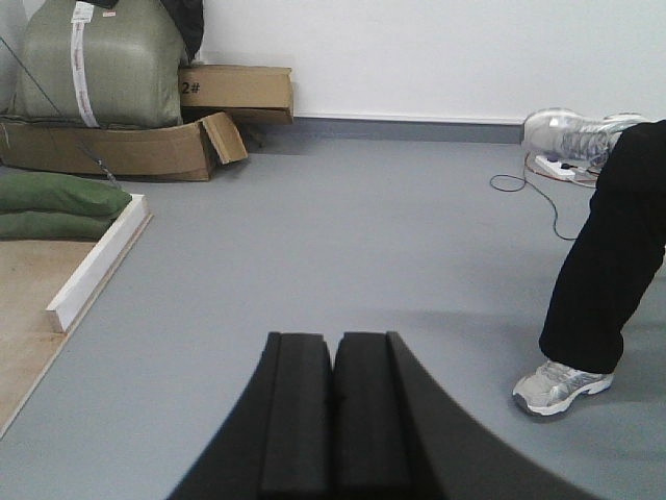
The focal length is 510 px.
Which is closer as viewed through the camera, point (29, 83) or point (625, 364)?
point (625, 364)

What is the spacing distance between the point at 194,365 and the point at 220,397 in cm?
13.4

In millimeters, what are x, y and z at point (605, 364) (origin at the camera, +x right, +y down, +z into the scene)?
(621, 294, 1185)

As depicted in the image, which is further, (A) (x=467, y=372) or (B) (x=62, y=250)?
(B) (x=62, y=250)

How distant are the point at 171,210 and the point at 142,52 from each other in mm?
615

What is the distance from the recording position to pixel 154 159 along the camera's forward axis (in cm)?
210.2

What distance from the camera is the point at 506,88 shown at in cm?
246.2

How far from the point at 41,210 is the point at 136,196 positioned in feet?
0.998

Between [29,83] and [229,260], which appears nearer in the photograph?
[229,260]

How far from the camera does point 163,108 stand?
2.020 m

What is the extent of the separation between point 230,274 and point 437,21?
1.502m

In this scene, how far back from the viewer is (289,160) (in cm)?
239.6

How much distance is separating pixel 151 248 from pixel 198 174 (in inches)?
20.57

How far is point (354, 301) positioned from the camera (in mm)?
1537

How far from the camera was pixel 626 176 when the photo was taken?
100.5cm

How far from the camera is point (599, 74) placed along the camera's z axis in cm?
240.0

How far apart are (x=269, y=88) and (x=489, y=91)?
1.052 meters

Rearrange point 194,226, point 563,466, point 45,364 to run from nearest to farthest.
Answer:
point 563,466
point 45,364
point 194,226

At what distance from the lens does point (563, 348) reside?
1201 mm

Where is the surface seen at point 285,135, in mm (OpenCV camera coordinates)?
(-239, -508, 2655)

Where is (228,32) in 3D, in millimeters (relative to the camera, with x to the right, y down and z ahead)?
(-481, -937, 2406)

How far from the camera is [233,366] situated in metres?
1.312

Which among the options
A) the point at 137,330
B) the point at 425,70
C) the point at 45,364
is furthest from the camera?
the point at 425,70
